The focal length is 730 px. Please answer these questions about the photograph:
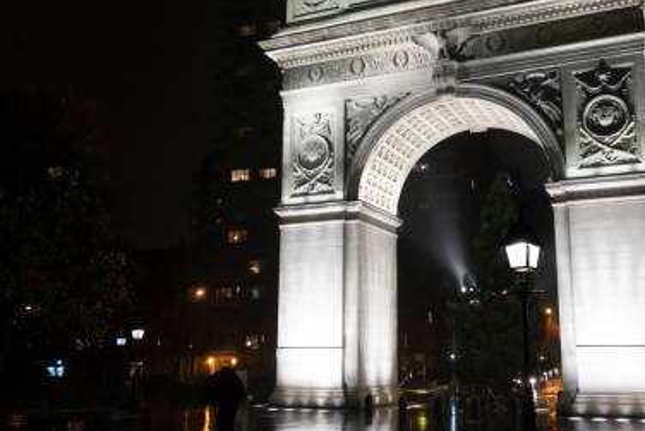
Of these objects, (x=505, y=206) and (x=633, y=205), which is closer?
(x=633, y=205)

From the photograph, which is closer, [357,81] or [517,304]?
[357,81]

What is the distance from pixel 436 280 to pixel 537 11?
1933 inches

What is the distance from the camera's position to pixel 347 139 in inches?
947

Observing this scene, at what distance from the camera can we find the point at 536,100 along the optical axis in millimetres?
21321

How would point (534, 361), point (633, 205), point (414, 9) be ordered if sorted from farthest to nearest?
1. point (534, 361)
2. point (414, 9)
3. point (633, 205)

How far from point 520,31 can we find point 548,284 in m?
41.7

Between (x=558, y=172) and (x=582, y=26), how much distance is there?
448 centimetres

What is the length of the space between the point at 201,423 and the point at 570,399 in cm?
941

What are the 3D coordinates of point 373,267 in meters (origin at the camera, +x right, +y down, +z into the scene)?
(1.71, 1.73, 24.56)

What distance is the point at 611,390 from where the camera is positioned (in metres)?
18.3

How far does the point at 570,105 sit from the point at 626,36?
247 cm

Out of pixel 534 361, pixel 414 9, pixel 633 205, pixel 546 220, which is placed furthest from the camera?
pixel 546 220

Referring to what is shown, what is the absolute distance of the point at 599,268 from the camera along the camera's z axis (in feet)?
62.9

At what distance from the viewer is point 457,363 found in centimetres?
3118

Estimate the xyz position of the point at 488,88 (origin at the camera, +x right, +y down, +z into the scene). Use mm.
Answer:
(5078, -3897, 22060)

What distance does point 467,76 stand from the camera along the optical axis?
22.5m

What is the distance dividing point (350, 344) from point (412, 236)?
50.0m

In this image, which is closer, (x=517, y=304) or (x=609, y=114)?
(x=609, y=114)

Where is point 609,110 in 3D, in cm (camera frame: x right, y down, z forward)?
(814, -297, 2015)

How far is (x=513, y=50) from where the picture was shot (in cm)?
2197

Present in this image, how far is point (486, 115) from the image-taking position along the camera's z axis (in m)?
24.3

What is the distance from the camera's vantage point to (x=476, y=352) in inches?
1149
